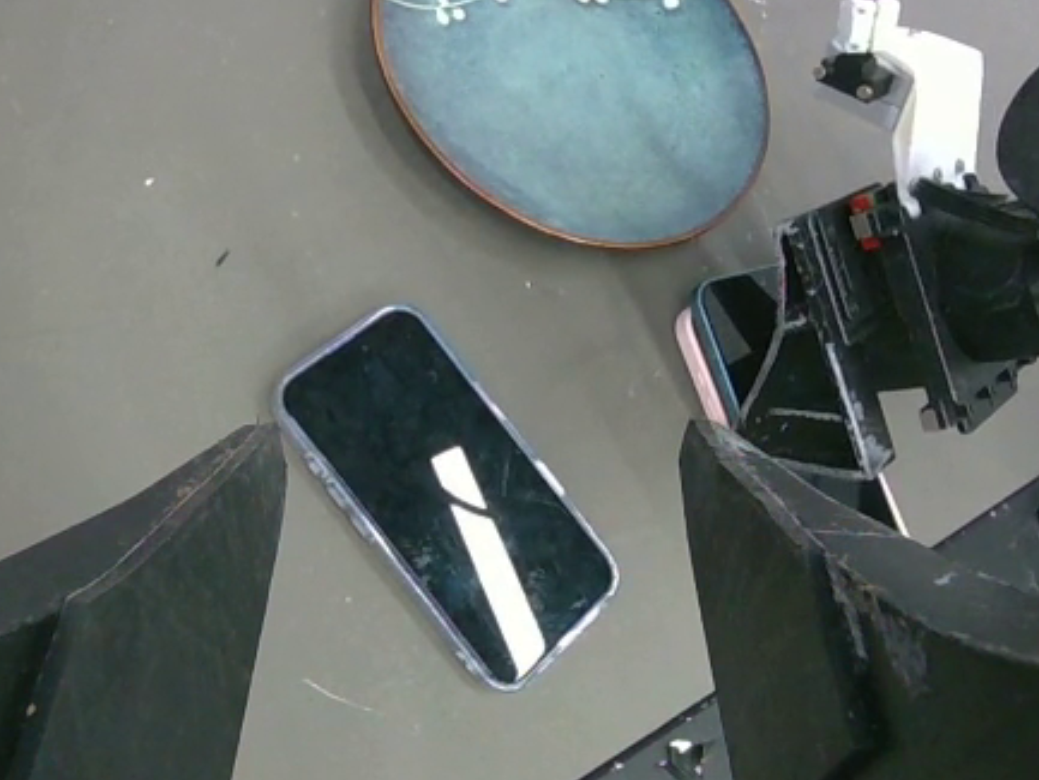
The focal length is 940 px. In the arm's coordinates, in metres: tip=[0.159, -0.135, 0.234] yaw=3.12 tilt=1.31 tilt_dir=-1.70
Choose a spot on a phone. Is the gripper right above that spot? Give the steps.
Phone: pixel (394, 426)
Spot straight below the gripper: (274, 610)
Gap right in the image ≈ 0.039 m
Gap up in the image ≈ 0.071 m
Image right, in the arm's axes = (cos(yaw), sin(yaw)) = (cos(3.12), sin(3.12)) = (-1.000, 0.022)
Image up, in the arm's axes = (-sin(yaw), cos(yaw)) = (-0.022, -1.000)
Move = gap right · image right + gap up · image up = 0.039 · (-1.000, 0.022) + 0.071 · (-0.022, -1.000) = (-0.041, -0.070) m
Target = tip + move = (0.159, -0.135) + (-0.041, -0.070) = (0.118, -0.205) m
Length of the move = √((-0.041)² + (-0.070)²) = 0.081 m
Lined up (within 0.02 m)? 0.081 ≥ 0.02, so no
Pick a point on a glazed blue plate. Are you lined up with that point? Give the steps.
Glazed blue plate: pixel (569, 61)
Spot straight below the gripper: (274, 610)
Gap right in the image ≈ 0.121 m
Gap up in the image ≈ 0.270 m
Image right, in the arm's axes = (cos(yaw), sin(yaw)) = (cos(3.12), sin(3.12)) = (-1.000, 0.022)
Image up, in the arm's axes = (-sin(yaw), cos(yaw)) = (-0.022, -1.000)
Move = gap right · image right + gap up · image up = 0.121 · (-1.000, 0.022) + 0.270 · (-0.022, -1.000) = (-0.127, -0.267) m
Target = tip + move = (0.159, -0.135) + (-0.127, -0.267) = (0.032, -0.402) m
Length of the move = √((-0.127)² + (-0.267)²) = 0.296 m
Lined up (within 0.02 m)? 0.296 ≥ 0.02, so no
